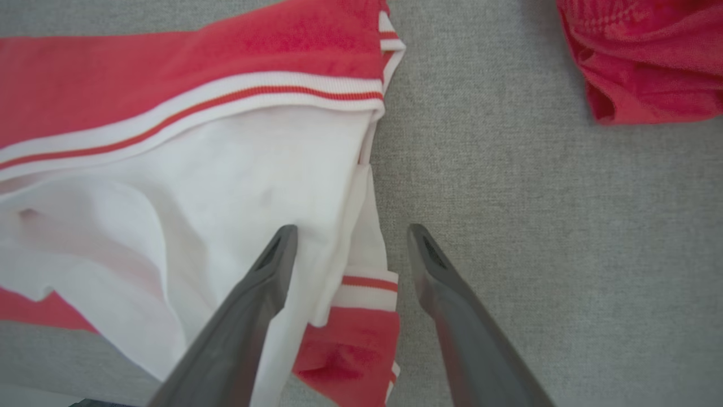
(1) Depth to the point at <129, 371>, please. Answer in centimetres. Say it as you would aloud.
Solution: Fifteen centimetres.
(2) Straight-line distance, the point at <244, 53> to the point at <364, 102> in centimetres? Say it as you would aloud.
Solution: Five centimetres.
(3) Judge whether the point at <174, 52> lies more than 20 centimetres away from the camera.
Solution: No.
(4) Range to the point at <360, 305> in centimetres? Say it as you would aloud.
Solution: Eleven centimetres.
